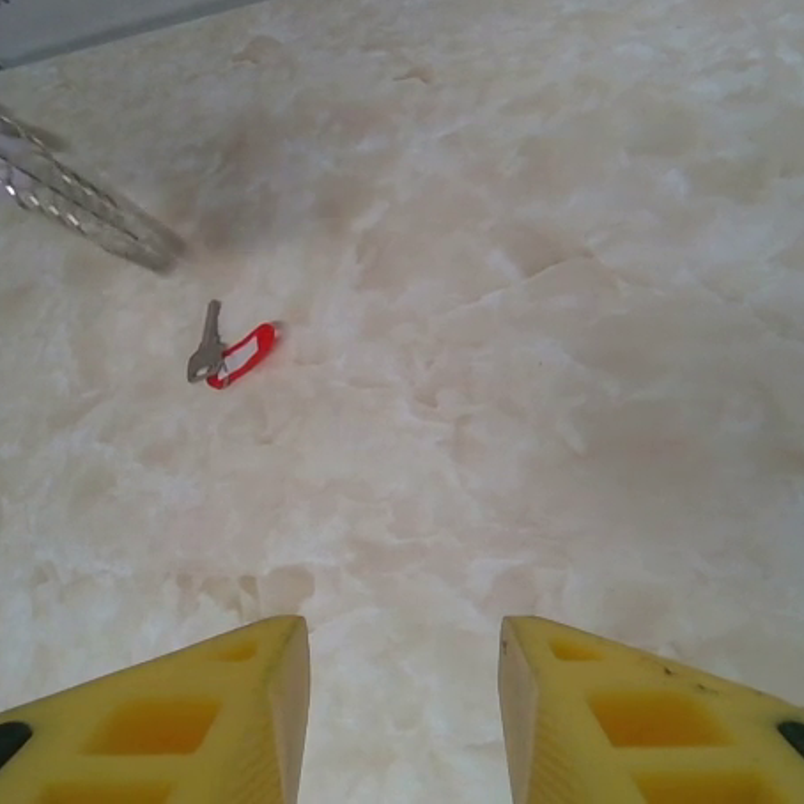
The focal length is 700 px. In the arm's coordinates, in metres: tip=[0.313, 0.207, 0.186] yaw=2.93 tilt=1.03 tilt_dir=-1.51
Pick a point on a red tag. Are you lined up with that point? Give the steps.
Red tag: at (245, 356)
Where the gripper would land, going straight down: (615, 726)
Offset right in the image ≈ -0.165 m
Offset up in the image ≈ 0.186 m
Image right, in the arm's axes = (cos(yaw), sin(yaw)) = (cos(2.93), sin(2.93)) = (-0.978, 0.210)
Image up, in the arm's axes = (-sin(yaw), cos(yaw)) = (-0.210, -0.978)
Move = offset right × image right + offset up × image up = -0.165 × (-0.978, 0.210) + 0.186 × (-0.210, -0.978) = (0.122, -0.217) m
Goal = tip + move = (0.313, 0.207) + (0.122, -0.217) = (0.435, -0.010) m
Length of the move = √(0.122² + (-0.217)²) = 0.249 m
Lined up (within 0.02 m)? 0.249 ≥ 0.02, so no
